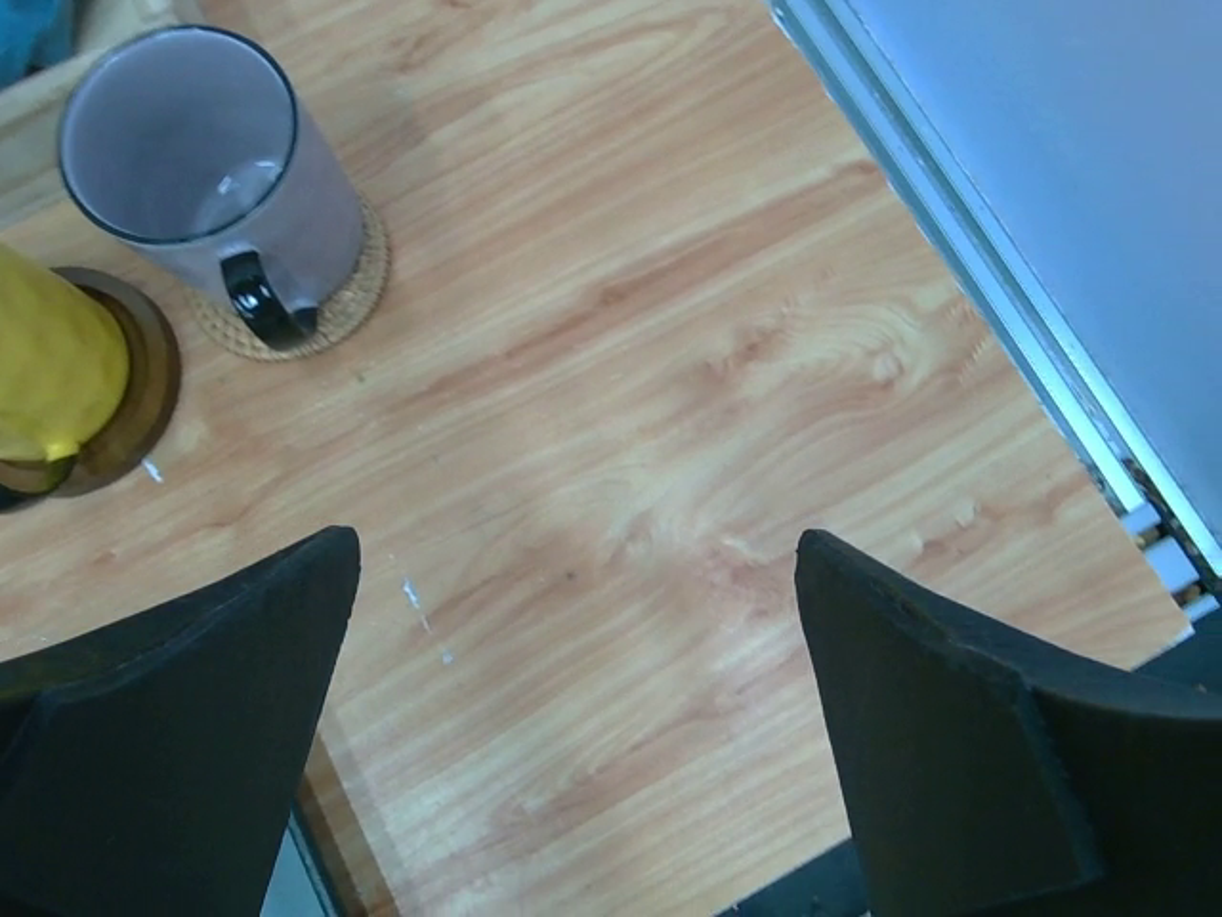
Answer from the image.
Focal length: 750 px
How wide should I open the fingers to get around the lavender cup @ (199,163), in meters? 0.078 m.
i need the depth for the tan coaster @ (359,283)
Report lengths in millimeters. 351 mm.
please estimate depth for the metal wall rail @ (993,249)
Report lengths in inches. 14.4 in.
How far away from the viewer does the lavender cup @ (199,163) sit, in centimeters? 32.8 cm.
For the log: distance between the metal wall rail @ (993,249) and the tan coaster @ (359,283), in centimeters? 31.1 cm.
